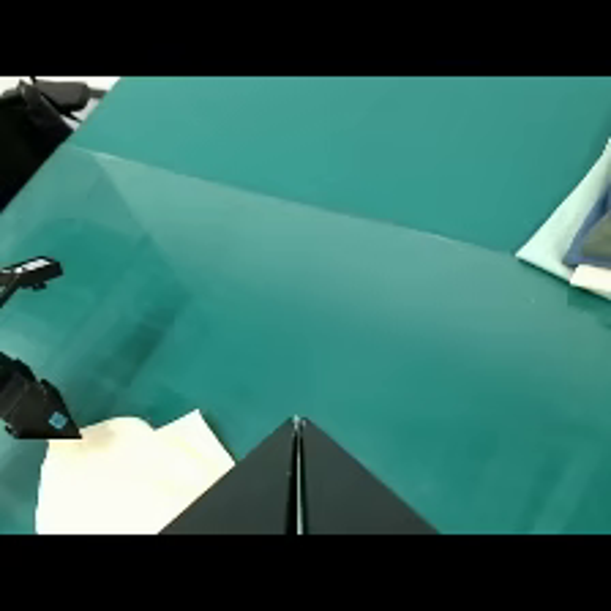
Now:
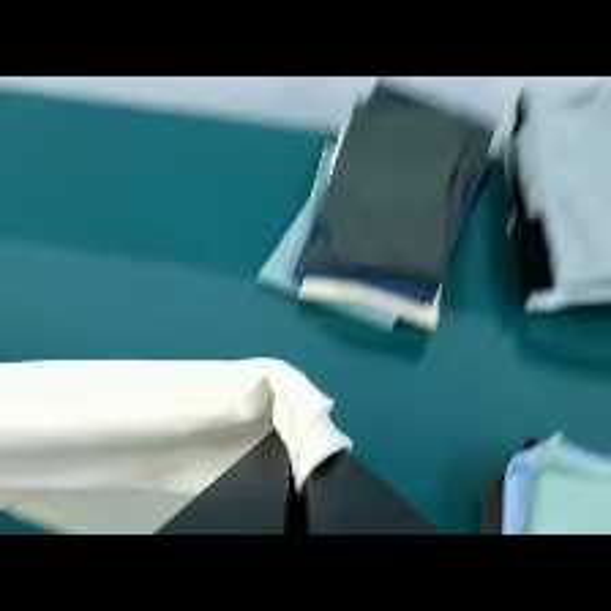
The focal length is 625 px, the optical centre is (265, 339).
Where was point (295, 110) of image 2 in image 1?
out of view
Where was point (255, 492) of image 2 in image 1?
on the gripper
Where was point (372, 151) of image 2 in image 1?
out of view
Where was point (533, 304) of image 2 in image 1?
out of view
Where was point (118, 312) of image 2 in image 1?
[329, 284]
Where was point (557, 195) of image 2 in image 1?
out of view
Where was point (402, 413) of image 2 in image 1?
out of view
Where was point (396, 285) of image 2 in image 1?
out of view
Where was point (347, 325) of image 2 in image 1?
out of view
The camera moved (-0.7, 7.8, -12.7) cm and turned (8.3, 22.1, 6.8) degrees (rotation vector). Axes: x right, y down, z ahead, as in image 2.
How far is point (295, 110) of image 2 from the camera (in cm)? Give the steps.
In image 1: out of view, so can't triangulate
Depth by eye ~ 95.3 cm
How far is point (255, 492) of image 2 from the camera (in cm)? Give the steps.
In image 1: it moves with the camera, so can't triangulate
Depth by eye ~ 12.0 cm
